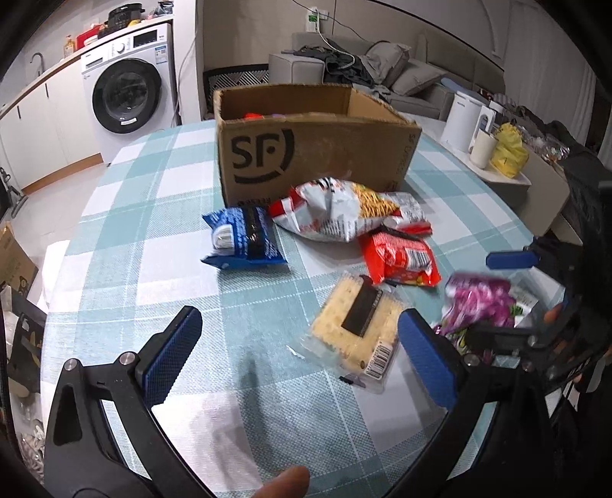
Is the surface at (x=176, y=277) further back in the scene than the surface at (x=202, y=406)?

Yes

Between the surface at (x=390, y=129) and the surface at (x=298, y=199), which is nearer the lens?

The surface at (x=298, y=199)

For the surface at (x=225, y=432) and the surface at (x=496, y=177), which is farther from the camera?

The surface at (x=496, y=177)

